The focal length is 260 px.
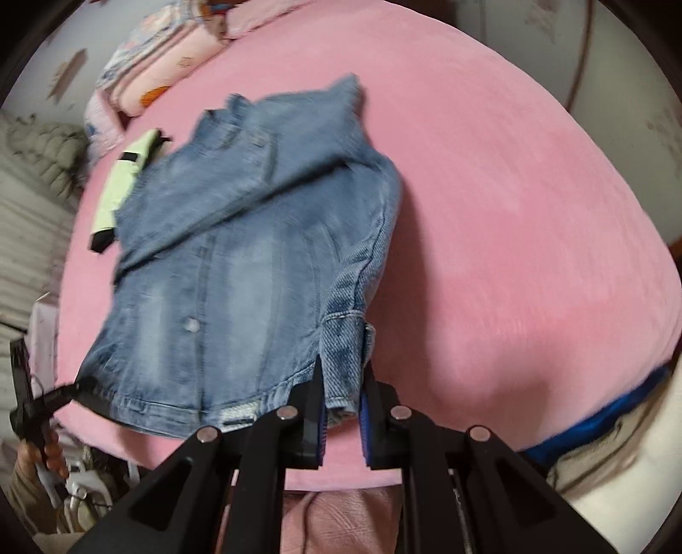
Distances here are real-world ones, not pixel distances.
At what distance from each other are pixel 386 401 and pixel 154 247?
17.01 inches

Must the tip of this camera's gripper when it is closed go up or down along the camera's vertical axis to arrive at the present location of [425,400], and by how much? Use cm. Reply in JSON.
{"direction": "down", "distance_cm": 4.9}

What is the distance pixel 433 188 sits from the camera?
237 millimetres

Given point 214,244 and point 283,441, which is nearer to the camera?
point 283,441

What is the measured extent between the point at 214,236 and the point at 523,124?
446 mm

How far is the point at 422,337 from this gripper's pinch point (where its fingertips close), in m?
0.097

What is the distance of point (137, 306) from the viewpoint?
1.086 feet

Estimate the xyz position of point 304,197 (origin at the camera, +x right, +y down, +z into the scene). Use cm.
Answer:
(-4.2, -11.0, 28.1)

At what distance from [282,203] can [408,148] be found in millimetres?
163

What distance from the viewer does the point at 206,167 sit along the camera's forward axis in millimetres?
370

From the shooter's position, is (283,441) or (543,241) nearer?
(283,441)

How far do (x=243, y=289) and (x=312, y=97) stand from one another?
345mm

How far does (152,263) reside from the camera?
351 millimetres

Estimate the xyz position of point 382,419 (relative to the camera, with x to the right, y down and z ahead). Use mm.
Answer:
(12, 38, 73)

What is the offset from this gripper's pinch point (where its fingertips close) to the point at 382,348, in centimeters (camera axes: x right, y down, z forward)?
(3.2, 0.8, 8.0)

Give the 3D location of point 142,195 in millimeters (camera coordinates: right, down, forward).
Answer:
(-431, -213, 409)

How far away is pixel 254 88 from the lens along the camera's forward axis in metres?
0.442

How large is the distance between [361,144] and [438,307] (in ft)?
0.630

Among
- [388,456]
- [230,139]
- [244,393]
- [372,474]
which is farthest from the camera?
[230,139]

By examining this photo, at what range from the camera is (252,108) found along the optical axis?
0.376 m

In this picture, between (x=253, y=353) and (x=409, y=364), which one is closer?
(x=409, y=364)

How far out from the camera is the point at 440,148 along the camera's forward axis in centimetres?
24.8

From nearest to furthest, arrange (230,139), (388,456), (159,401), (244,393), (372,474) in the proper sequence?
(388,456) → (372,474) → (244,393) → (159,401) → (230,139)

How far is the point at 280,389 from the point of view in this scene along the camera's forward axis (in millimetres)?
209

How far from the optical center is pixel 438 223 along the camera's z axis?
0.224 metres

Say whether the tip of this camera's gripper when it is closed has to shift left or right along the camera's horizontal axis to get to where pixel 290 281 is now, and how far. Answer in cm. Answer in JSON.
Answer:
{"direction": "left", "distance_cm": 5.1}

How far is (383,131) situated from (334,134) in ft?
0.202
